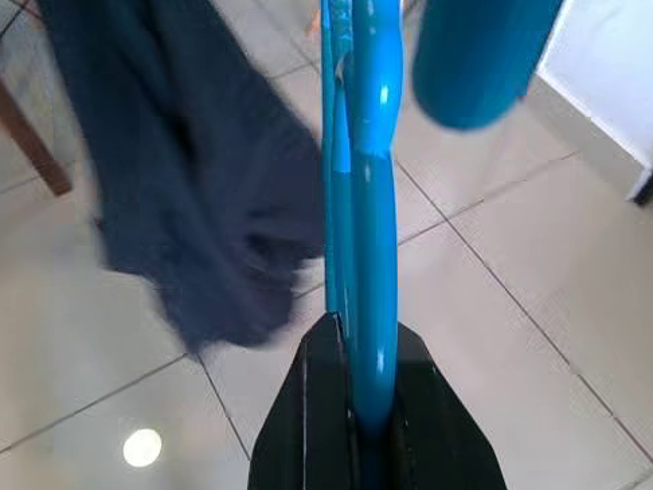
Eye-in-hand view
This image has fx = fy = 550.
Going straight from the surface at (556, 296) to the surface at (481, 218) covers 212 millimetres.
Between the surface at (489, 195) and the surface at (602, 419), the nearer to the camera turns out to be the surface at (602, 419).
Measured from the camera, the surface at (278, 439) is 71 millimetres away.
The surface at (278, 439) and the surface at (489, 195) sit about 1142 millimetres from each other.
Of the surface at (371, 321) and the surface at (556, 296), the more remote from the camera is the surface at (556, 296).
